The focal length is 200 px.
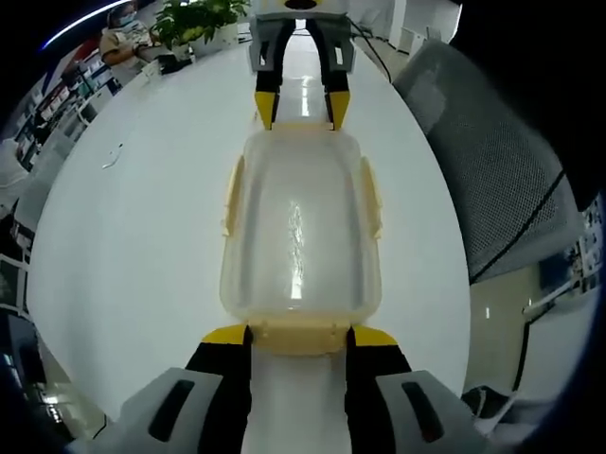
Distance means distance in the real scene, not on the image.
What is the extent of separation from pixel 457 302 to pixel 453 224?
0.093 m

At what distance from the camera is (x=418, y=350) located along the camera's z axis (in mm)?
144

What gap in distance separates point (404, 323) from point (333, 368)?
7.7cm

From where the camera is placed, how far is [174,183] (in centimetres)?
21.7

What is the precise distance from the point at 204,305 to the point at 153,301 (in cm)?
6.6

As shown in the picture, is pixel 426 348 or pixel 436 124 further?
pixel 436 124

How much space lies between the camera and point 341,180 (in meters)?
0.173

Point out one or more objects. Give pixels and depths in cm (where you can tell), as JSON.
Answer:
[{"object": "mesh chair", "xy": [492, 181]}, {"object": "white tabletop", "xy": [143, 218], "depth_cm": 20.0}, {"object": "container", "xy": [301, 232], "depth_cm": 15.8}, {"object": "side latches", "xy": [230, 195], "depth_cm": 13.2}]

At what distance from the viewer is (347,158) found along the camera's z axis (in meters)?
0.182

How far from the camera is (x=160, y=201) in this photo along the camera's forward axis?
20.7 centimetres

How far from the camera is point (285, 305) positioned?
0.138 metres

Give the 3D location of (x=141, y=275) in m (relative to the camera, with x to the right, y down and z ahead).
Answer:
(-0.181, 0.048, 0.173)

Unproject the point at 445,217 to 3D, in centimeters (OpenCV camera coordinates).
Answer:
(17.7, -2.1, 19.6)

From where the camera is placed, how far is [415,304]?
6.36 inches

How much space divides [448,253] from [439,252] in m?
0.014

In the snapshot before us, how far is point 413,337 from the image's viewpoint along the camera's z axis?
0.491ft

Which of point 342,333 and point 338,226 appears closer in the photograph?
point 342,333

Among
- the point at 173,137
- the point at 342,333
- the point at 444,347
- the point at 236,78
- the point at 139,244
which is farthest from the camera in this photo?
the point at 236,78
